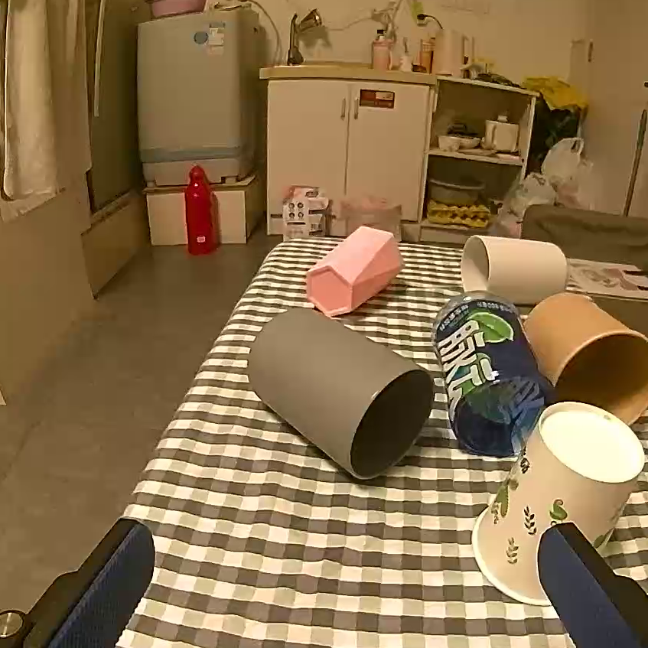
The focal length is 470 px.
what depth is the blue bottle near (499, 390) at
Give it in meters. 0.256m
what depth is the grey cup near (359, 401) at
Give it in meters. 0.232m
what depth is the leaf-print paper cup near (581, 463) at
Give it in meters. 0.173m
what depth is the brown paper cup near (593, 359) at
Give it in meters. 0.347m
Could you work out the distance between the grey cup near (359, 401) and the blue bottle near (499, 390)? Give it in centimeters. 8.4cm
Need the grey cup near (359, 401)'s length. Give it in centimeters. 11.5cm
